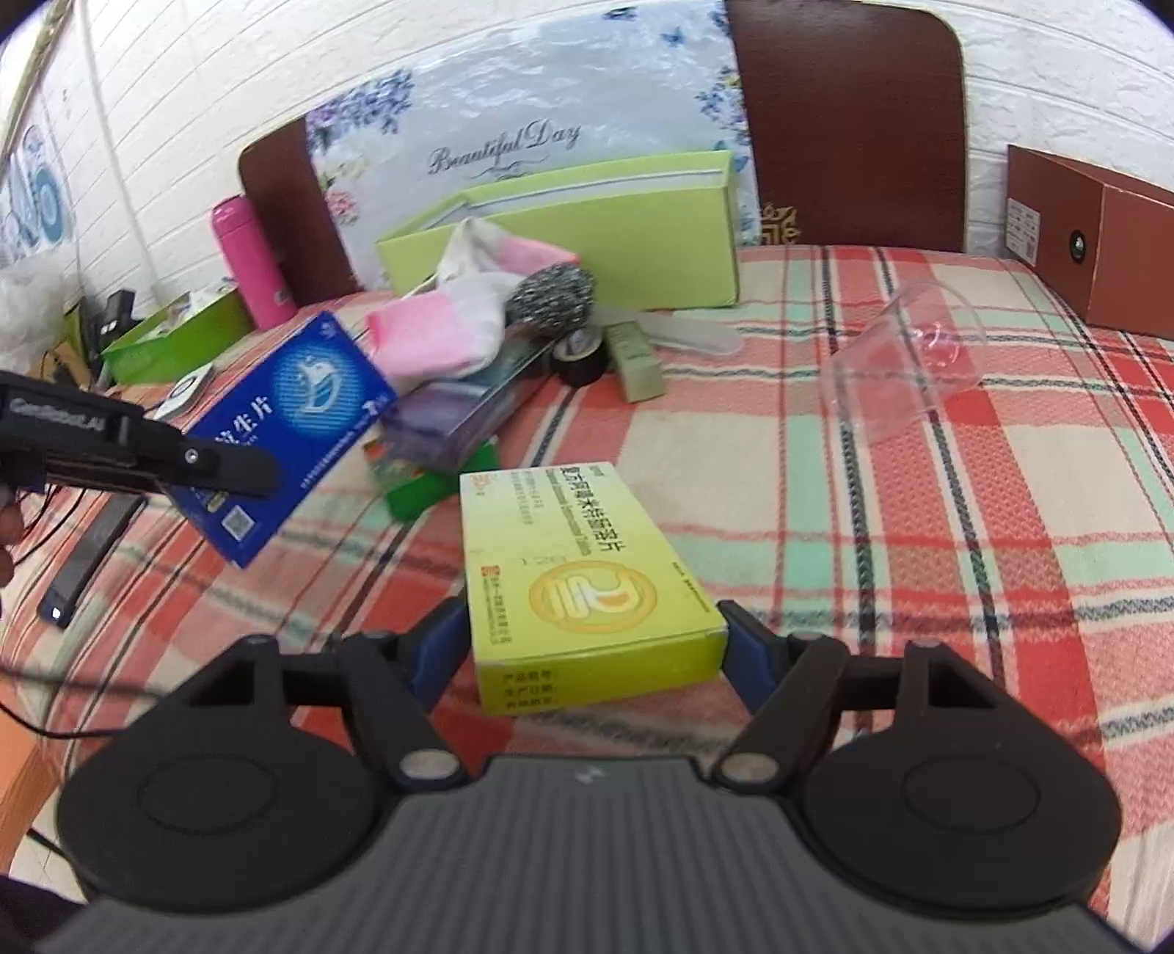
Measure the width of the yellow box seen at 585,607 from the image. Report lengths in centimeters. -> Approximately 5.5 centimeters.
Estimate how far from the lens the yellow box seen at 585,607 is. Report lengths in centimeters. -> Approximately 12.3 centimeters.
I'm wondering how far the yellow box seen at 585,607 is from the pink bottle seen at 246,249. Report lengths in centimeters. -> Approximately 71.0 centimeters.
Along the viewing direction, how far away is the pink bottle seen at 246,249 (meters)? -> Approximately 0.569 meters.
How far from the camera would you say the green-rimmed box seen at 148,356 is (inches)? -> Approximately 22.4 inches.
